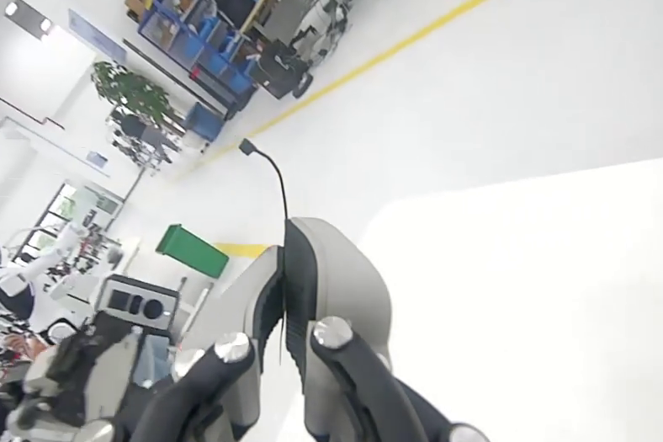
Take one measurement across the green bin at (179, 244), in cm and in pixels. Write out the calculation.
Physical span ≈ 47.4 cm
Opposite edges: (163, 236), (222, 270)
Apparent span = √((222 - 163)² + (270 - 236)²) = 68 px
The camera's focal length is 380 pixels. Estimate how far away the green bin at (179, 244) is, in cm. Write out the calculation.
Distance = focal length · physical span / apparent span = 380 · 47.4 / 68 = 264.9 cm
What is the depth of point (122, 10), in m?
4.052
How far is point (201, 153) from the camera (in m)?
5.291
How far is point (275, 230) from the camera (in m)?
2.403
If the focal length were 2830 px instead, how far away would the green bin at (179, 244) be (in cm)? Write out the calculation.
Distance = focal length · physical span / apparent span = 2830 · 47.4 / 68 = 1972.7 cm
